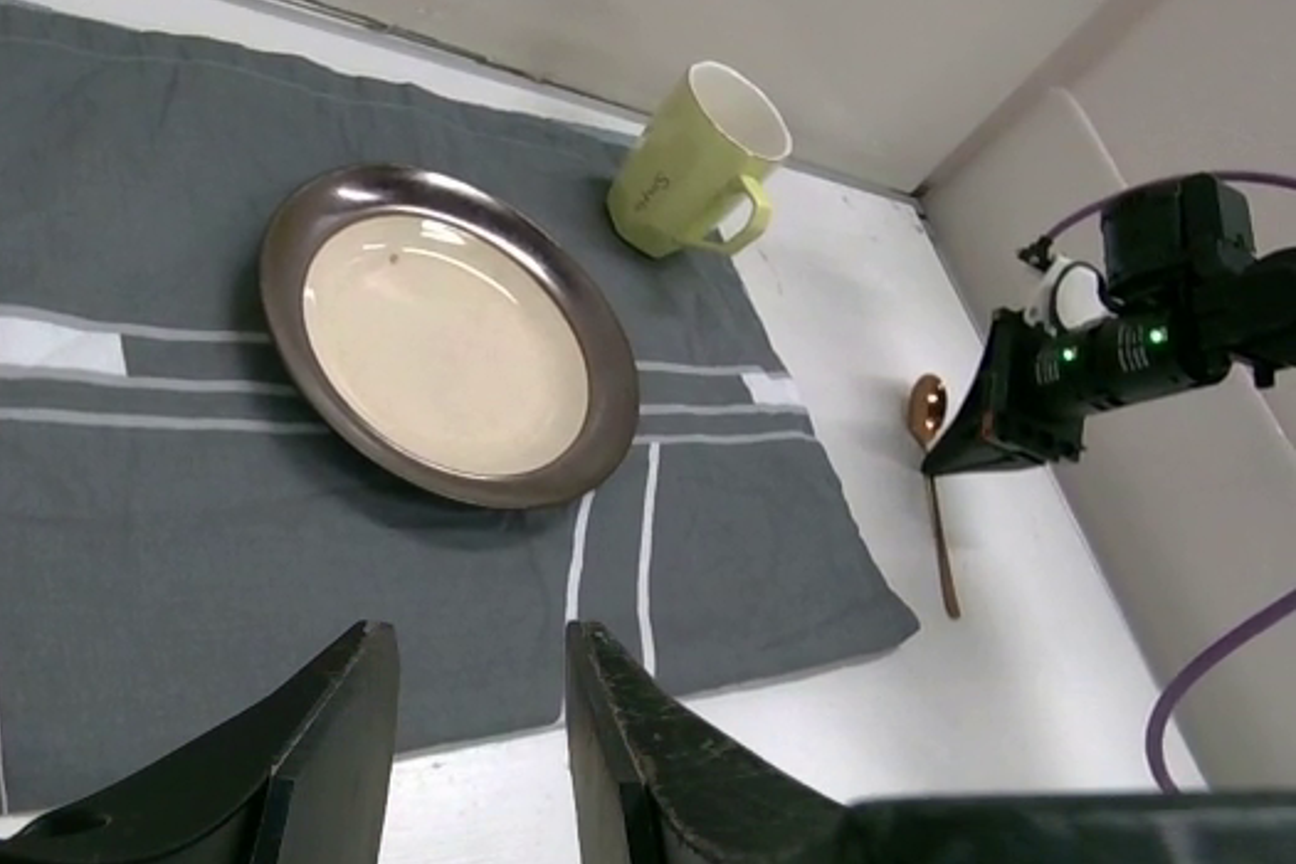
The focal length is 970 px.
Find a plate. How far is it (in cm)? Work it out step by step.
Pixel: (448, 339)
Endpoints: (289, 201), (606, 476)
Size in the image = sqrt((606 - 289)^2 + (476 - 201)^2) = 420 px
Real size: about 21.8 cm
Depth = focal length * real size / size in the image = 970 * 21.8 / 420 = 50.3 cm
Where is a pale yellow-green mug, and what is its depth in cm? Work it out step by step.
Pixel: (717, 137)
Endpoints: (658, 255), (757, 90)
Size in the image = sqrt((757 - 658)^2 + (255 - 90)^2) = 192 px
Real size: about 12.1 cm
Depth = focal length * real size / size in the image = 970 * 12.1 / 192 = 61.1 cm
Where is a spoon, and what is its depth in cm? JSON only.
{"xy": [926, 408], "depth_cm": 75.3}
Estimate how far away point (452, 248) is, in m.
0.56
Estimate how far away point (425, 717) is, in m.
0.43
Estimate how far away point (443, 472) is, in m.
0.47
